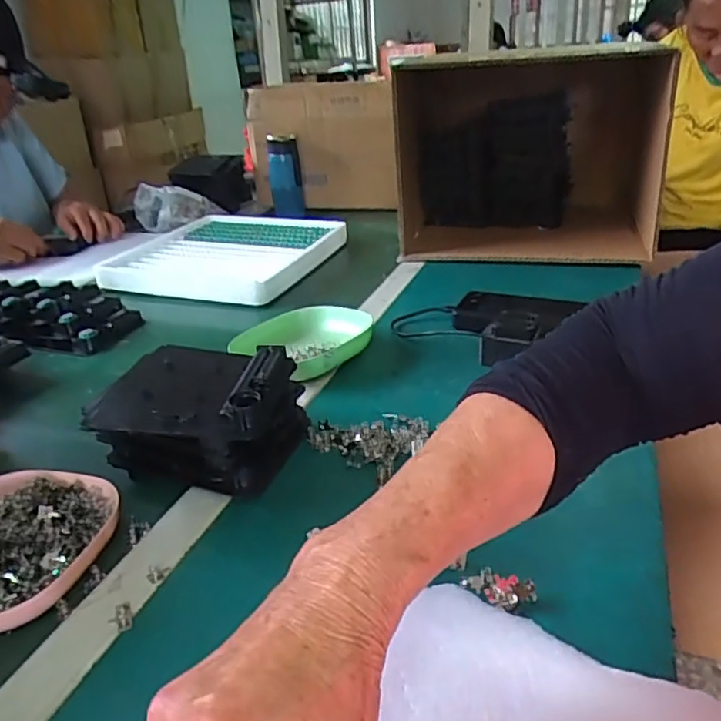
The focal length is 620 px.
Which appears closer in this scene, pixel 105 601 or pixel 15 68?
pixel 105 601

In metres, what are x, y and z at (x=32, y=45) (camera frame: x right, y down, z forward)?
(-1.007, -0.967, 1.890)

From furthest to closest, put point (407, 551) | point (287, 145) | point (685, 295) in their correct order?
point (287, 145) → point (685, 295) → point (407, 551)

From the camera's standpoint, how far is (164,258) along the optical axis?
94.0 cm

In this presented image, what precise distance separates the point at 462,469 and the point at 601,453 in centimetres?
9.2

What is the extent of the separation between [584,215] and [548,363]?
829 millimetres

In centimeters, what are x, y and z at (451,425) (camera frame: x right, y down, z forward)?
(4.5, 3.2, 30.1)

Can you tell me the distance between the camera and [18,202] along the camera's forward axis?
43.25 inches

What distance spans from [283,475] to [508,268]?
556 mm

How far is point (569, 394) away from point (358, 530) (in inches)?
4.81

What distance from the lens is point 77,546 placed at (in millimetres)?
412

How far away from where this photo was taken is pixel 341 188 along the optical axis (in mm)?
1227

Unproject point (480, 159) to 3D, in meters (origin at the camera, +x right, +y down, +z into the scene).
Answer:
(0.197, -0.330, 1.010)

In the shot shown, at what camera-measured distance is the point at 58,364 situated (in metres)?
0.69

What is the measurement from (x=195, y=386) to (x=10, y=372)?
27.4 cm

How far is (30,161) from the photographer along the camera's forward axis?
3.671 ft

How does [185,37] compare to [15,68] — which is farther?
[185,37]

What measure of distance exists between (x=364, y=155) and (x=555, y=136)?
38.4cm

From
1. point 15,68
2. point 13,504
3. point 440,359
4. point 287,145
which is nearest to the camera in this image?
point 13,504

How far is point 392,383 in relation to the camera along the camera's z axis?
0.61 meters

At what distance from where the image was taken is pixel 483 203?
1049 millimetres

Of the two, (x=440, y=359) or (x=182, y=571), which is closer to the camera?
(x=182, y=571)

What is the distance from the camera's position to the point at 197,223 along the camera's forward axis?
1083 mm
